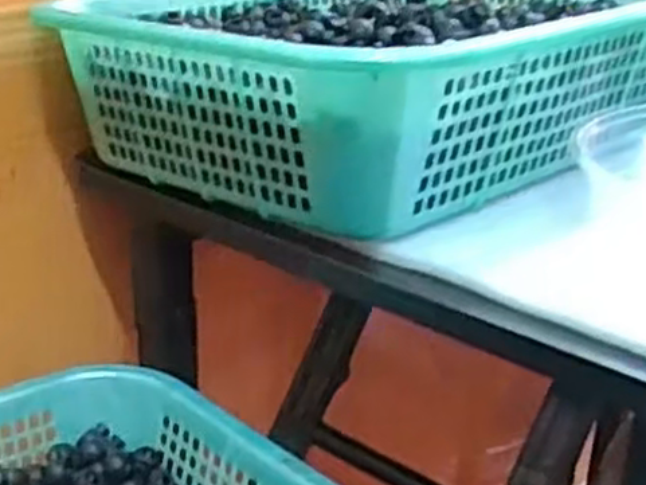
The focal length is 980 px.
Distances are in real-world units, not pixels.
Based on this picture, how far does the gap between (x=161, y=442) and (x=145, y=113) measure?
0.200 metres

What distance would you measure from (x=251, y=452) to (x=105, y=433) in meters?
0.116

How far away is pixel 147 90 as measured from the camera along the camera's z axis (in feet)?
1.746

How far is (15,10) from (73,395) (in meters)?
0.236

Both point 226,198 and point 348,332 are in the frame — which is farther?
point 348,332

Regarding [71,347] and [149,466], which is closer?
[149,466]

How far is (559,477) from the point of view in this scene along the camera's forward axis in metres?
0.530

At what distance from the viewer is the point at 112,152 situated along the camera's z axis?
1.930 ft

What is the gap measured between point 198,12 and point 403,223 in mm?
256

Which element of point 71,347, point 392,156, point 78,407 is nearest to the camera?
point 392,156

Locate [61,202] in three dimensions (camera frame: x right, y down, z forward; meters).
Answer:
(-0.176, -0.027, 0.649)

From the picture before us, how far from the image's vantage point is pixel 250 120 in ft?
1.608

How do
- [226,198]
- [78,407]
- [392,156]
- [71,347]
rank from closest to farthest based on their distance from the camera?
1. [392,156]
2. [226,198]
3. [78,407]
4. [71,347]

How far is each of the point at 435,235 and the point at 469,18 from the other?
0.469ft

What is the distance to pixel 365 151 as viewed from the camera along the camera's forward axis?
18.61 inches

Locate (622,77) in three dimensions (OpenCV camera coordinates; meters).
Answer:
(0.175, -0.096, 0.595)

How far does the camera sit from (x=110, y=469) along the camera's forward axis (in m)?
0.569

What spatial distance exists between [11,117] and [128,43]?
125 mm

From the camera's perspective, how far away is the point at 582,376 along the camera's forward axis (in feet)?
1.457

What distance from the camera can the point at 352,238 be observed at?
19.54 inches

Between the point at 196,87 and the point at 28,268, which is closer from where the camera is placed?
the point at 196,87

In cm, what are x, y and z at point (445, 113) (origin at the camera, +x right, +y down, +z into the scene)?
(5.7, -6.0, 46.8)

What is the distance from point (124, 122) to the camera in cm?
56.3
